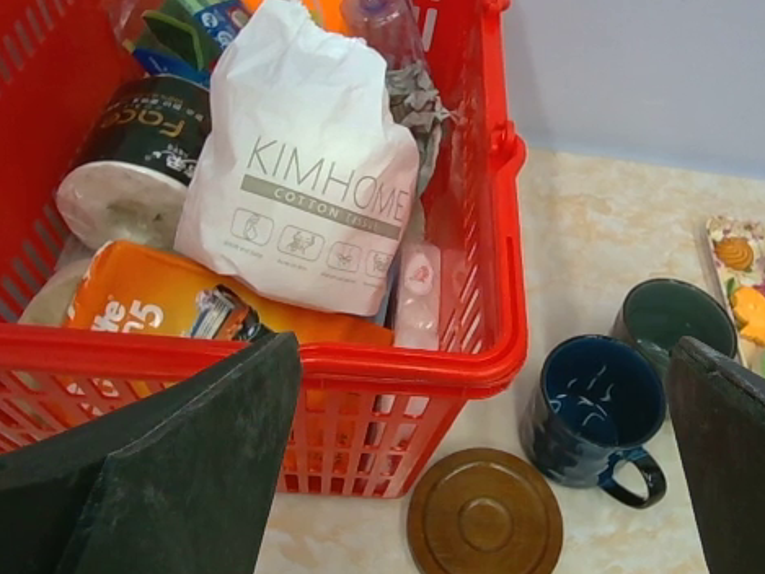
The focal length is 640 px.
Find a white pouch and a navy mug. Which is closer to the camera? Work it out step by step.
White pouch: pixel (300, 196), depth ≈ 34.4 cm
Navy mug: pixel (599, 401), depth ≈ 50.4 cm
Comparison: 34.4 < 50.4
Closer to the camera: white pouch
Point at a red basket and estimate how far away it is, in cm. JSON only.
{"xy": [36, 59], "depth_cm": 41.1}
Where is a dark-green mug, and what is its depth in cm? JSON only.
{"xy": [664, 310], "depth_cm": 51.6}
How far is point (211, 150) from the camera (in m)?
0.358
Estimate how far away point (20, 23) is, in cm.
39.1
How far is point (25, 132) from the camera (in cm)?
40.4
